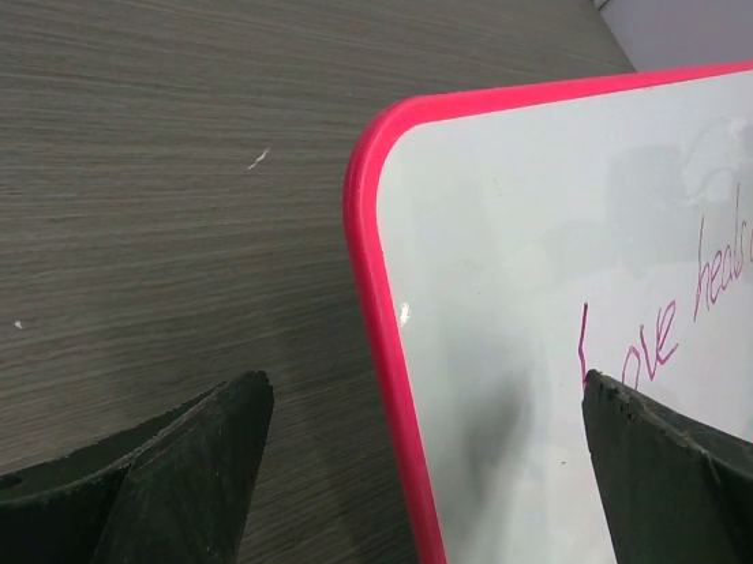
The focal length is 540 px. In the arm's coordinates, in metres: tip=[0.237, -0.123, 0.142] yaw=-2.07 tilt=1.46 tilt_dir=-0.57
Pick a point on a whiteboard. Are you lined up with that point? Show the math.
Whiteboard: pixel (543, 233)
Where the gripper would land if lowered straight down: (425, 384)
Error right in the picture ≈ 0.023 m
Error up in the picture ≈ 0.043 m
Picture right, in the arm's axes = (cos(yaw), sin(yaw)) = (cos(-2.07), sin(-2.07)) = (-0.479, -0.878)
Picture up, in the arm's axes = (-sin(yaw), cos(yaw)) = (0.878, -0.479)
Move = error right × picture right + error up × picture up = 0.023 × (-0.479, -0.878) + 0.043 × (0.878, -0.479) = (0.027, -0.041) m
Target = tip + move = (0.237, -0.123) + (0.027, -0.041) = (0.264, -0.164) m
Distance to move = √(0.027² + (-0.041)²) = 0.049 m
Lined up (within 0.02 m)? 0.049 ≥ 0.02, so no
